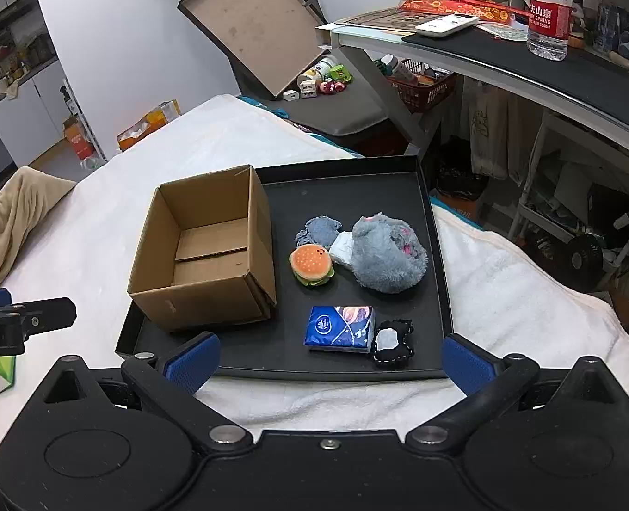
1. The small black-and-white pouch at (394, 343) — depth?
approximately 35.7 cm
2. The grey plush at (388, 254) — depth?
approximately 37.7 cm
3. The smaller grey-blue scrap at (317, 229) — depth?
approximately 48.2 cm
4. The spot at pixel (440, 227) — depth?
approximately 46.7 cm
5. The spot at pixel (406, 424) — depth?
approximately 31.8 cm
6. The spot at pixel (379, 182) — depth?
approximately 55.0 cm
